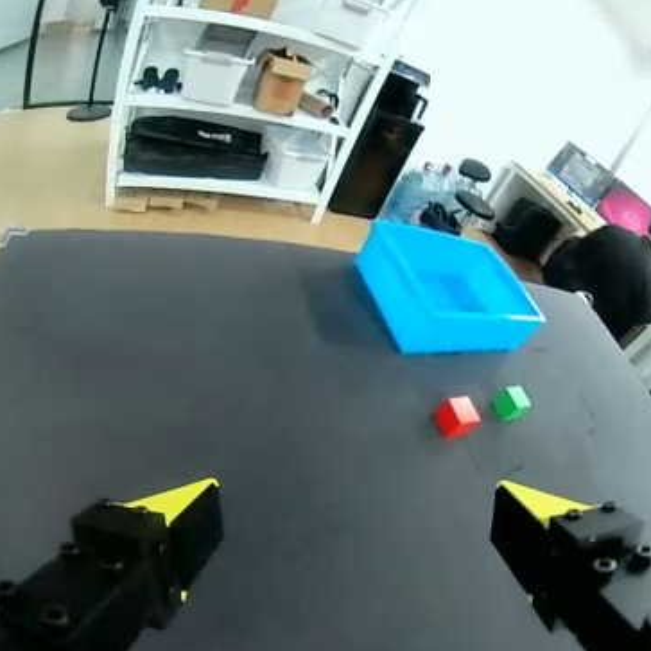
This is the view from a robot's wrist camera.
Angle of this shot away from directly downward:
50 deg
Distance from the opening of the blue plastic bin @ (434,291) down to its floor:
6.4 centimetres
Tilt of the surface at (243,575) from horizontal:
0 deg
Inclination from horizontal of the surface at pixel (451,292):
2 deg
